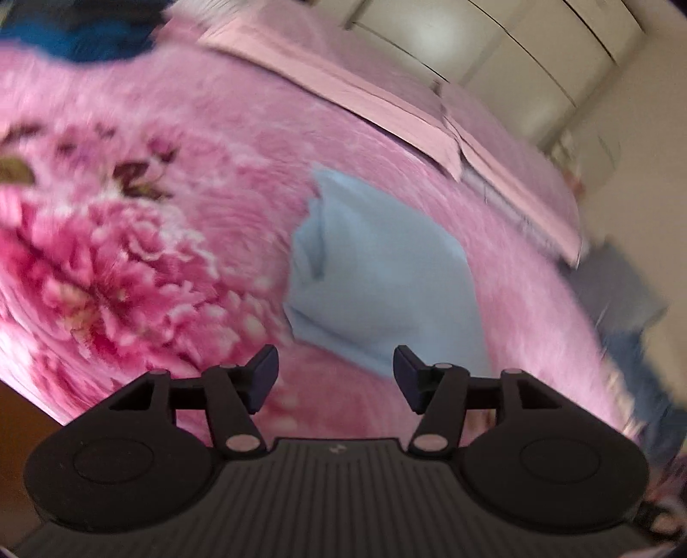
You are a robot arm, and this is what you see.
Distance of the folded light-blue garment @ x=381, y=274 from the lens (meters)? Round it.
0.27 m
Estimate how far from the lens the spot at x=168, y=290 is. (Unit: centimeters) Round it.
18 cm
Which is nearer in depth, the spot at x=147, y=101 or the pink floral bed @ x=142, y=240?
the pink floral bed @ x=142, y=240
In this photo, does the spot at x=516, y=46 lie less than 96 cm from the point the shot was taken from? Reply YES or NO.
NO
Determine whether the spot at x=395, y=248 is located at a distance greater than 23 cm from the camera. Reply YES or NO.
YES
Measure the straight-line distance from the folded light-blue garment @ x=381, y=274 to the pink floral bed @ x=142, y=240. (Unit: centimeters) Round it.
19 cm
